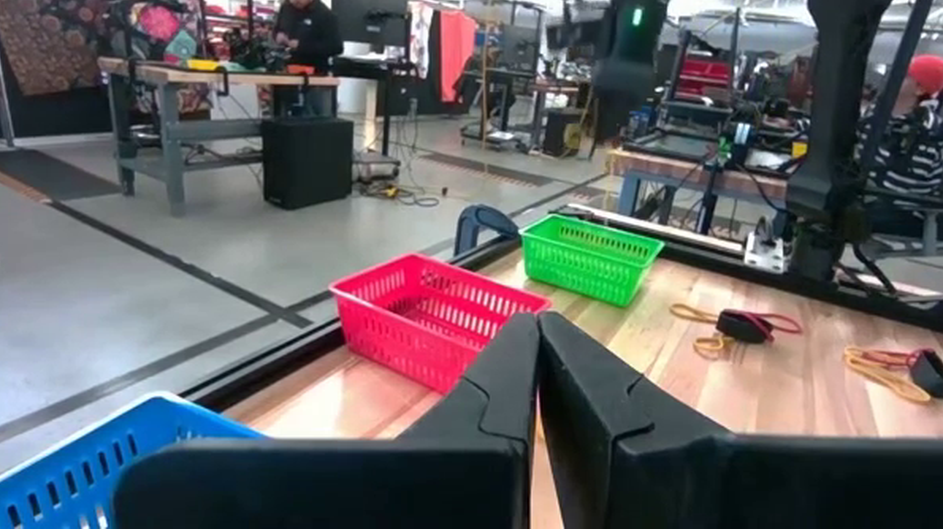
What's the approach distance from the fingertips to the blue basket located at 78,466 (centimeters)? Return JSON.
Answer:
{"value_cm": 8.7}
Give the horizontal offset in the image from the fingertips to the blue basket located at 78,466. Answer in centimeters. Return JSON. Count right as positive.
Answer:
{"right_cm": -20.0}
